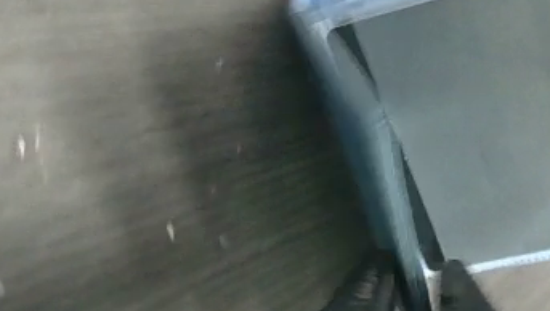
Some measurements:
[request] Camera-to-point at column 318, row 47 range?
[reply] 15.0 centimeters
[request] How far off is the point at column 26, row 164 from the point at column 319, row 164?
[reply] 7.7 centimeters
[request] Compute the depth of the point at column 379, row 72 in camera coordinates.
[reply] 15.4 centimeters
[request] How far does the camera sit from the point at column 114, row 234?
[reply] 13.6 centimeters
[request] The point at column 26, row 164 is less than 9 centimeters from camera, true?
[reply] nope
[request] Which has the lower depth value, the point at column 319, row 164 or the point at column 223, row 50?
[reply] the point at column 223, row 50
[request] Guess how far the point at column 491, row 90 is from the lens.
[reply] 15.3 centimeters
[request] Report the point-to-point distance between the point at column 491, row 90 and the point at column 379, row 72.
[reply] 2.6 centimeters
